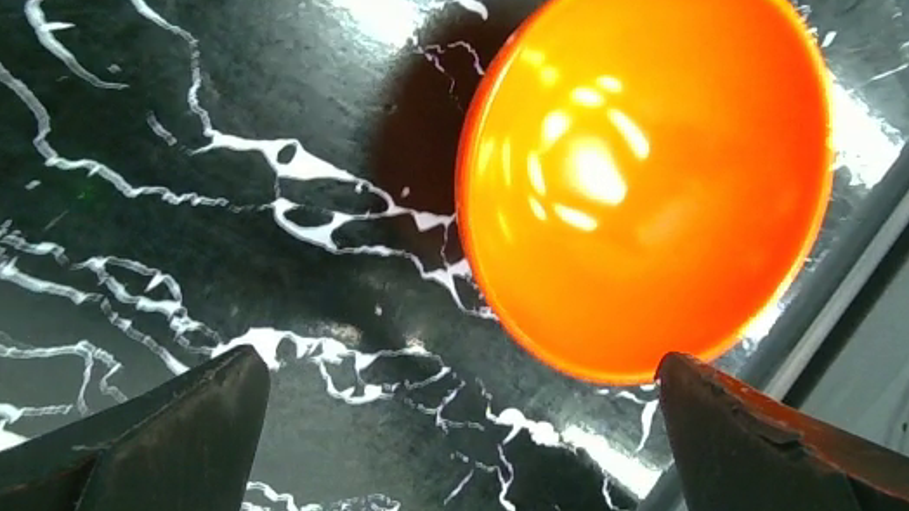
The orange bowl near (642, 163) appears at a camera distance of 0.212 m.
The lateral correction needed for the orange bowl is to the right.
